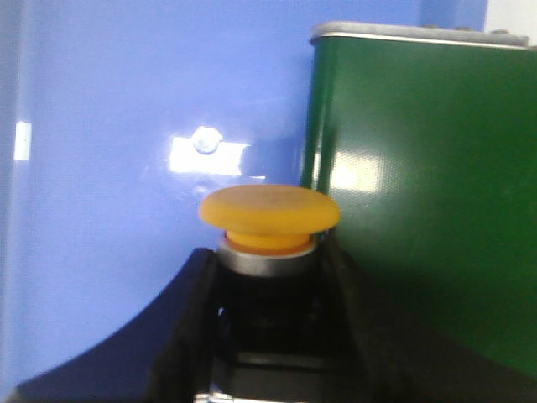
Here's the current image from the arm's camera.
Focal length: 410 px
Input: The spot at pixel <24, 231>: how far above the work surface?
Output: It's 0.0 cm up.
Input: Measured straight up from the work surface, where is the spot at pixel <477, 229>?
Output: Its height is 6.9 cm.
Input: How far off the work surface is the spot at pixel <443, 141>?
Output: Its height is 7.1 cm.
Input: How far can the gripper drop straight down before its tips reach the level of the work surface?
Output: The drop is 11.5 cm.
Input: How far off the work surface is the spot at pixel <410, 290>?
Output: Its height is 6.9 cm.
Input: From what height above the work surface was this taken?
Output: It's 23.0 cm up.
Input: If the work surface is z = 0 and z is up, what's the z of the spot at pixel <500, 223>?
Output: It's 6.9 cm up.
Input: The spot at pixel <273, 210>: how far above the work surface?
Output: Its height is 11.8 cm.
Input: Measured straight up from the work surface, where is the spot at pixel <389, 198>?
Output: Its height is 7.0 cm.
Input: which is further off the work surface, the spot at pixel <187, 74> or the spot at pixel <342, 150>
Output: The spot at pixel <342, 150> is higher.
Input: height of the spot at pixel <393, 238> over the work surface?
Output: It's 7.0 cm up.
